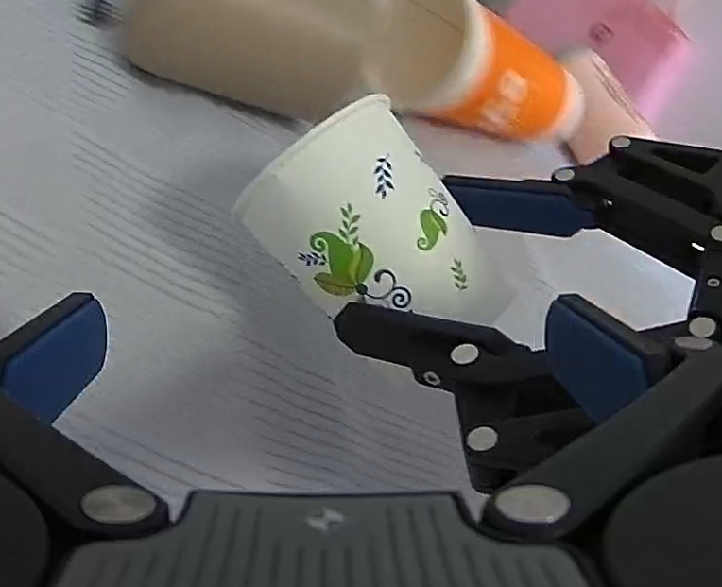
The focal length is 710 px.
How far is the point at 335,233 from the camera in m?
0.198

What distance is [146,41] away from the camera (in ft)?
0.900

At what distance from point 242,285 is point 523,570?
22.5cm

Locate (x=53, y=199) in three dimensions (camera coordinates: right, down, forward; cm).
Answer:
(-11.3, -3.1, 24.1)

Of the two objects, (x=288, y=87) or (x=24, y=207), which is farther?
(x=288, y=87)

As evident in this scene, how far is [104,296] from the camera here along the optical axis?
0.767 feet

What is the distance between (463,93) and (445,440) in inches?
7.61

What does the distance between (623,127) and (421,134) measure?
0.557 feet

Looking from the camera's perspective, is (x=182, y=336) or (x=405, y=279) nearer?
(x=405, y=279)

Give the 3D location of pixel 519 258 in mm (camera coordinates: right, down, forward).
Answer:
(88, -18, 387)

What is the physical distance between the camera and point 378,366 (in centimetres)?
28.9

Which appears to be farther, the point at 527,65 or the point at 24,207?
the point at 527,65

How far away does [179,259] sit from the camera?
0.856ft

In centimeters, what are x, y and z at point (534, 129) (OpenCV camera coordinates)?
(11.3, -10.3, 43.9)

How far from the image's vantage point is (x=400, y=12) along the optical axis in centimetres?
39.8

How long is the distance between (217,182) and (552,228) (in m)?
0.142

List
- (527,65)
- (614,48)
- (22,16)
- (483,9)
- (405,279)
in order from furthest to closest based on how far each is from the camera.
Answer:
(614,48)
(527,65)
(483,9)
(22,16)
(405,279)

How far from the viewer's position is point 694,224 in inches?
7.51

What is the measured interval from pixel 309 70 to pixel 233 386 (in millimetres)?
145

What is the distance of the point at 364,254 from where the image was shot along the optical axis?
0.201 m

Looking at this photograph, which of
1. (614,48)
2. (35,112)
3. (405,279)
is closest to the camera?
(405,279)

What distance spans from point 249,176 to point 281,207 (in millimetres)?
118

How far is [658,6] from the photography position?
94.4 cm
